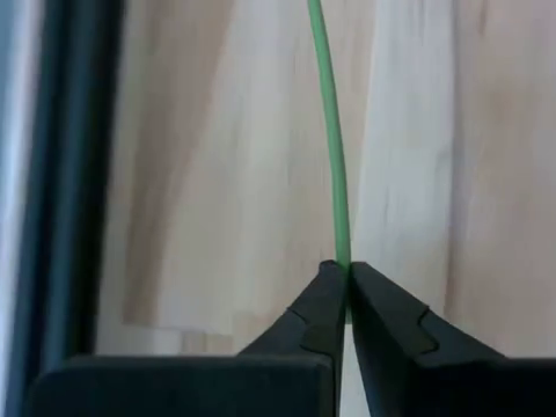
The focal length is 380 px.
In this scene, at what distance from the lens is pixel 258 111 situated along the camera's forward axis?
13.9 cm

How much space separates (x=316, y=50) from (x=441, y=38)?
0.047m

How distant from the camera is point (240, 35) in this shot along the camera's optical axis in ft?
0.456

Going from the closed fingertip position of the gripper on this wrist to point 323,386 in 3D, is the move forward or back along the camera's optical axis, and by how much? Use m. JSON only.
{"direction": "back", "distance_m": 0.073}

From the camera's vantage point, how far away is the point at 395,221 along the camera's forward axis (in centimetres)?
13.5

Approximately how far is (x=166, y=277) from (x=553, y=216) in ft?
0.479

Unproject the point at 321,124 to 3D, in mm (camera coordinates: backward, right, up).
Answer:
(-137, 16, 31)

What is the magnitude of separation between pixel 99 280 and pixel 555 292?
0.170 meters

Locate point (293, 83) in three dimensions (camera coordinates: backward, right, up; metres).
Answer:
(-0.138, 0.006, 0.046)

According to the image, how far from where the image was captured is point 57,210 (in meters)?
0.132

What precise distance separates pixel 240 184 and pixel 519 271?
109 mm

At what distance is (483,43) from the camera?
13.2cm

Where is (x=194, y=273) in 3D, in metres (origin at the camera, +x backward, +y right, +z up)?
(-0.142, -0.031, -0.024)

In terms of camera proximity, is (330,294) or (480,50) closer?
(330,294)

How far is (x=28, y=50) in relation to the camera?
131 mm

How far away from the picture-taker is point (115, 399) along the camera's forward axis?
1.45 inches

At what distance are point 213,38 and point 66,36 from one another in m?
0.048

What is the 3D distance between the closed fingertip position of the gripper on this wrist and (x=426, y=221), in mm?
46

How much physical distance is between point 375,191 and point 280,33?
0.068 metres

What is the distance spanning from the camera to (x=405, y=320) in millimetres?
68

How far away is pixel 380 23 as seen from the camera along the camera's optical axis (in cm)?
13.5

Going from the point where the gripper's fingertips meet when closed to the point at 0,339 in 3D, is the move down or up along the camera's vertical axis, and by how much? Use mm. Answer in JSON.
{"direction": "down", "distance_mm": 25}

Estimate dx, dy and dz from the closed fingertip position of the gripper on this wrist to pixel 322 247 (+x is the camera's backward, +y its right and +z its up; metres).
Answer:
(-0.030, -0.004, 0.006)

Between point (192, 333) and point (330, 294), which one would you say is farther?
point (192, 333)
